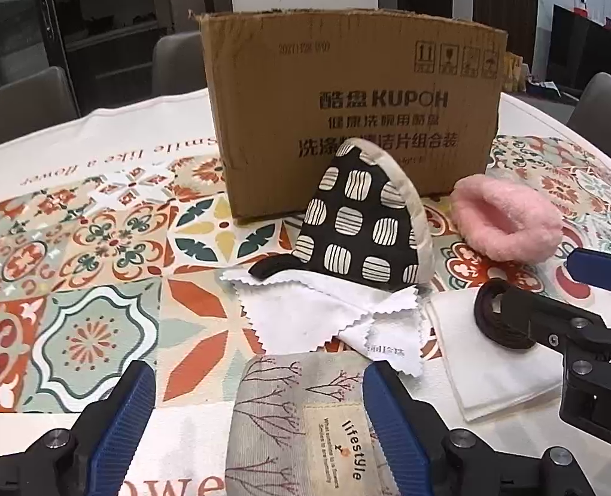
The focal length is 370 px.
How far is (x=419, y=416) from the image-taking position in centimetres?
8.6

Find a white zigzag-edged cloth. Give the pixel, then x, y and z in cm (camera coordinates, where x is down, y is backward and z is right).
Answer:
(323, 310), at (3.4, -19.8, 1.0)

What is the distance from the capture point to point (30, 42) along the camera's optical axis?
1.067 metres

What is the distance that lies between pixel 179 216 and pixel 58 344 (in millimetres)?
145

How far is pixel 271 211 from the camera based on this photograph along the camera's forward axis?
27.8 cm

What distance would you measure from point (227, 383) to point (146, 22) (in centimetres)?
338.6

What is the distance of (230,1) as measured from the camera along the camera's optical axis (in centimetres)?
115.6

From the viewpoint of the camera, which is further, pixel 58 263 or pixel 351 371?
pixel 58 263

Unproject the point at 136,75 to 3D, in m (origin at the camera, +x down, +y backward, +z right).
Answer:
(-1.581, -2.783, -1.450)

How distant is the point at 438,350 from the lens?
0.192m

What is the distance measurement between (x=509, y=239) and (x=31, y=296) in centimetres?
34.3

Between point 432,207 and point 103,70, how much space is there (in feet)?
11.175

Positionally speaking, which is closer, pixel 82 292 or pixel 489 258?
pixel 82 292

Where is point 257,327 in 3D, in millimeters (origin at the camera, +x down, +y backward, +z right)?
(45, -204, -27)

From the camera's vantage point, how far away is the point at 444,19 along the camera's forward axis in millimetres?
212

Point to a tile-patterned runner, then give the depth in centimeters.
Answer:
(23, 294), 22.0 centimeters

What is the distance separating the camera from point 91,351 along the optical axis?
18.6 centimetres

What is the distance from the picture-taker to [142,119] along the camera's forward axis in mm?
507

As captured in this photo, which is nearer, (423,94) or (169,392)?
(169,392)

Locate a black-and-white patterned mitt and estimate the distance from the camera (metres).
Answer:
[364, 224], 0.224 metres

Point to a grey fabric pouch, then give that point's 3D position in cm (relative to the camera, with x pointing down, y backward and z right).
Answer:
[310,456], at (8.4, -13.3, 0.4)
